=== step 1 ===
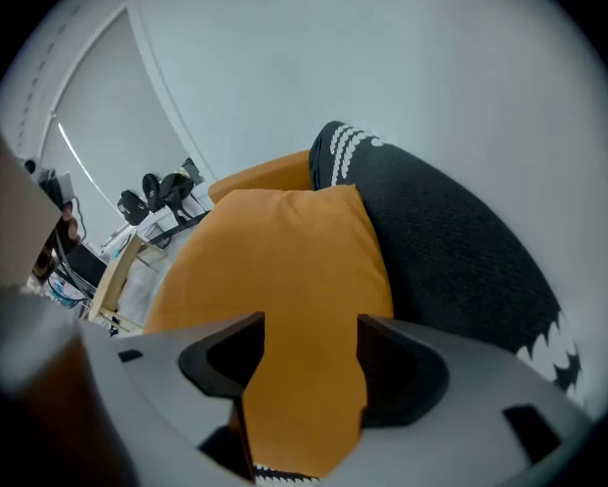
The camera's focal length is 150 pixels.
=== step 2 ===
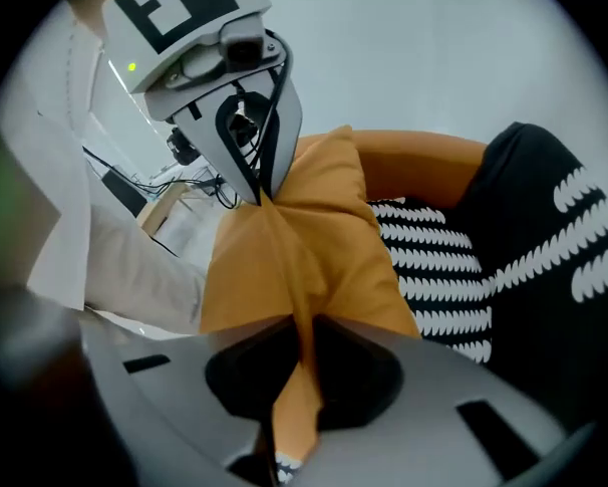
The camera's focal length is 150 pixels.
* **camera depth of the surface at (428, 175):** 28.9 cm
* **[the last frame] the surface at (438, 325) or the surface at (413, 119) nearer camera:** The surface at (438, 325)
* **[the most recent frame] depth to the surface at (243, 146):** 97.6 cm
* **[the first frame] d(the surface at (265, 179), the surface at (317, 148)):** 27.2 cm
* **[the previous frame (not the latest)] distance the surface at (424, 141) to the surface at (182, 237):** 200.9 cm
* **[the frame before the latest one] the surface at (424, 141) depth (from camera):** 15.8 cm
